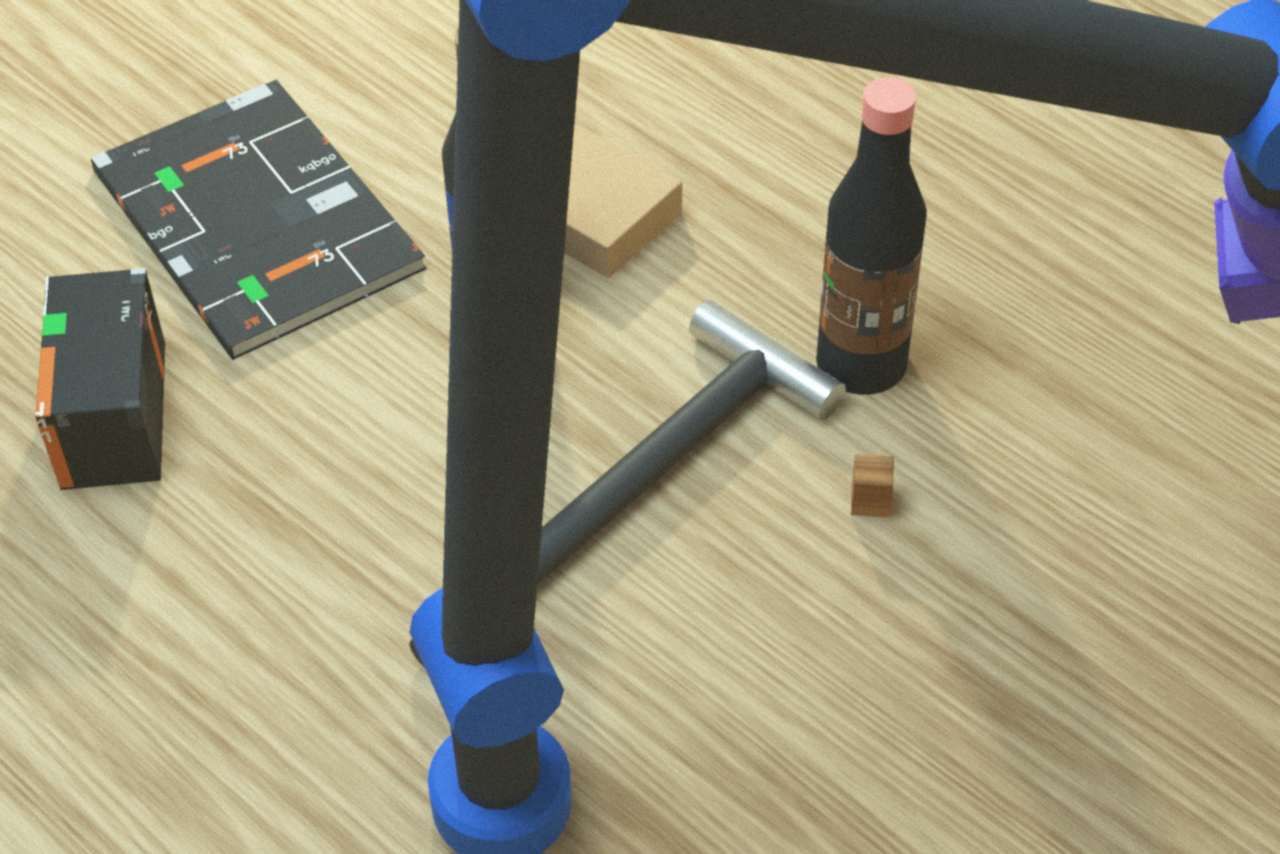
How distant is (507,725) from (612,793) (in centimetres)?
14.7

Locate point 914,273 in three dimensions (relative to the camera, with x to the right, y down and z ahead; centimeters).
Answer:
(16.9, -9.5, 134.7)

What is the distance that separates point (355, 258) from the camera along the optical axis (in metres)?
1.481

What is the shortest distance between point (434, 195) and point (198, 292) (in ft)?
0.603

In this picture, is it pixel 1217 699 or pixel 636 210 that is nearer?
pixel 1217 699

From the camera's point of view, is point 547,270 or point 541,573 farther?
point 541,573

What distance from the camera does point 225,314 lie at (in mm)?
1449

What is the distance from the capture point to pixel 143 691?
127.7cm

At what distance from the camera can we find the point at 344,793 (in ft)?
4.043

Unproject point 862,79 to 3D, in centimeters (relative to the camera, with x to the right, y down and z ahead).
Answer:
(16.4, -25.6, 161.1)

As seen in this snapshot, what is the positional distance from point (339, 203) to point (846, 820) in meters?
0.576

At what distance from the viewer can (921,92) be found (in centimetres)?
160.2

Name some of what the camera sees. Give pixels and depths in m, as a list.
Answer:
- bottle (873,250): 1.314 m
- hammer (689,426): 1.370 m

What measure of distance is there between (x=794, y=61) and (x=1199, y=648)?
566 mm

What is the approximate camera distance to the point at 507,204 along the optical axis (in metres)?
0.851

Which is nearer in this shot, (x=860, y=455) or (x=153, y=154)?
(x=860, y=455)

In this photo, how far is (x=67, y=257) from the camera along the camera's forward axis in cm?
150.2

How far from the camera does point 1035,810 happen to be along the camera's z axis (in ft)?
4.008
